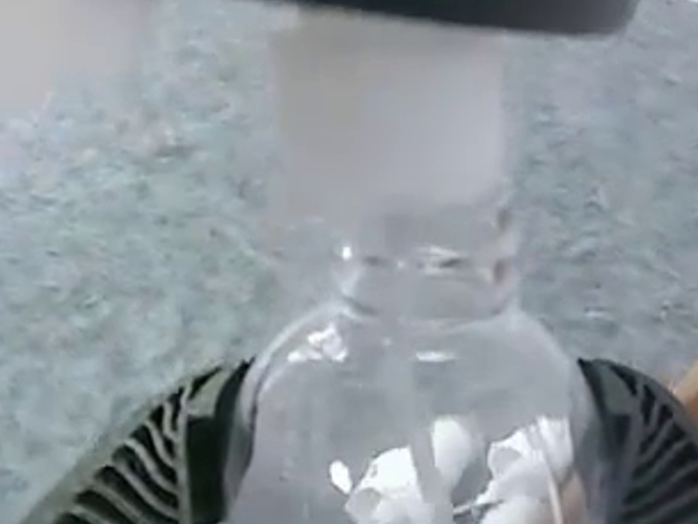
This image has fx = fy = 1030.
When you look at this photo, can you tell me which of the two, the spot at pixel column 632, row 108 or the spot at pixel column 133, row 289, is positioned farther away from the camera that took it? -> the spot at pixel column 632, row 108
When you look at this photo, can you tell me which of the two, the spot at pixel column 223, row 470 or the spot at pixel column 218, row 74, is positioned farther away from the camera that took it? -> the spot at pixel column 218, row 74
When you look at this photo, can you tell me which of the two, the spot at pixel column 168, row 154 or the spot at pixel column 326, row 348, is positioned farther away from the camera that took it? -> the spot at pixel column 168, row 154
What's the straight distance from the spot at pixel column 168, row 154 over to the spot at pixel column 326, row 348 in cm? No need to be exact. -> around 26 cm
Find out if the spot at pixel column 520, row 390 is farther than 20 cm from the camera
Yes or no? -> no
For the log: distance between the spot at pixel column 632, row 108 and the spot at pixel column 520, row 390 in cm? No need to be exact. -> around 31 cm
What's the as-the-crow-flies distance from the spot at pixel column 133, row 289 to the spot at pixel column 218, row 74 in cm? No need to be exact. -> around 11 cm
